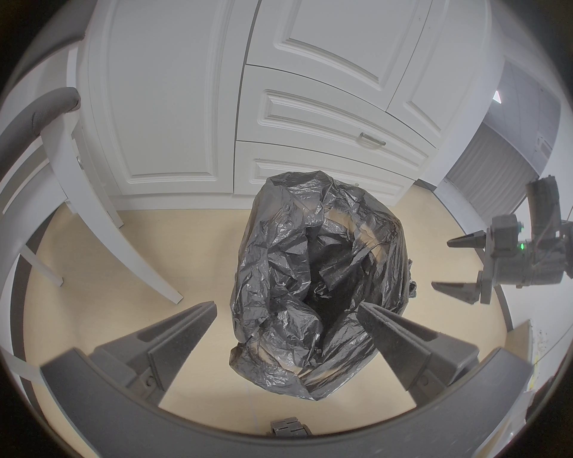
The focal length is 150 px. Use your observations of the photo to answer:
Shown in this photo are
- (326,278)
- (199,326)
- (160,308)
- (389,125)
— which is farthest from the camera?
(389,125)

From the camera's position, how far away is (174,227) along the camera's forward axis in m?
0.448

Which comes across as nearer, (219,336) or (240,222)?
(219,336)

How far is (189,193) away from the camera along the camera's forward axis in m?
0.452

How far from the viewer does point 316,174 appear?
246 mm

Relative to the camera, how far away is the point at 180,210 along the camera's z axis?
0.492m

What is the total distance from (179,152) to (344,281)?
1.618 ft

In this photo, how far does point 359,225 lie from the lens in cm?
25.4

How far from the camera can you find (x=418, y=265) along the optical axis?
61.6 centimetres

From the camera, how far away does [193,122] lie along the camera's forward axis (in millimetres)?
288

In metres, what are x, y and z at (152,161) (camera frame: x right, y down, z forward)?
(-0.372, -0.190, 0.325)

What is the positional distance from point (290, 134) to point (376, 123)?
0.268 metres

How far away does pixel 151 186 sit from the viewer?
37.9cm

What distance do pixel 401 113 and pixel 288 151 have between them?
0.385 m

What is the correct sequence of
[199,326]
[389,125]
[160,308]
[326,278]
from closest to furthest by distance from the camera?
[199,326], [326,278], [160,308], [389,125]

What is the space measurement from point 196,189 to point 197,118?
0.220 m

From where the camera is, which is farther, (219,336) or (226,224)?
(226,224)

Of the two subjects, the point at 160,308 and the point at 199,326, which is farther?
the point at 160,308

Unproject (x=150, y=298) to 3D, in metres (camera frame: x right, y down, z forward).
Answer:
(-0.351, 0.178, 0.299)

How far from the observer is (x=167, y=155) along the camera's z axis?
1.077 ft

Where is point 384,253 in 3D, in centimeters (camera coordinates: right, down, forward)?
(14.9, 3.7, 20.9)

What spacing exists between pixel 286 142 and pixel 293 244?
0.318m

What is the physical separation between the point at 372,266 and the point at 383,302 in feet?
0.200
